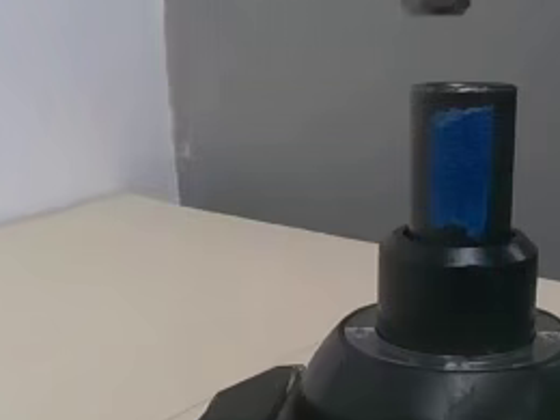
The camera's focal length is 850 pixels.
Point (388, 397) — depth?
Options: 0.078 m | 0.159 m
0.078 m

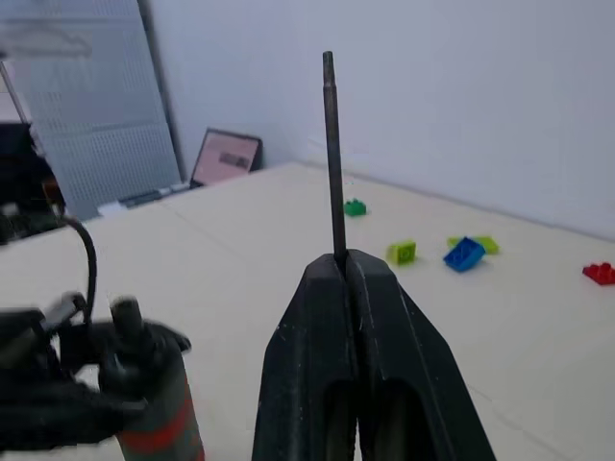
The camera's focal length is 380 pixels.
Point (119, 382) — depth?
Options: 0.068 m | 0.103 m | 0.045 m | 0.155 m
0.155 m

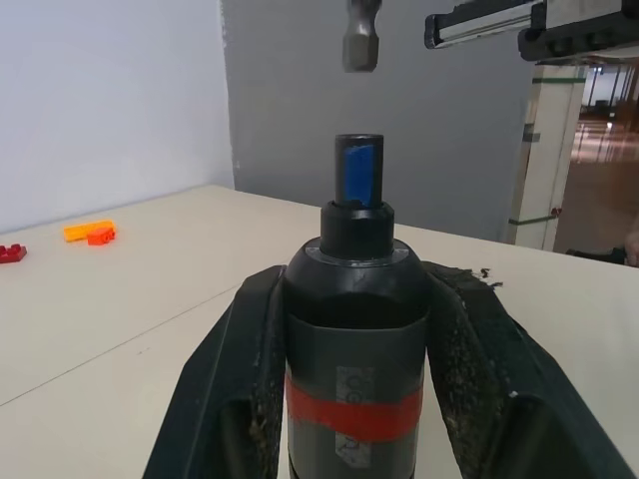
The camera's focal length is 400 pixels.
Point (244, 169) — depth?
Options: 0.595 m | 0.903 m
0.903 m

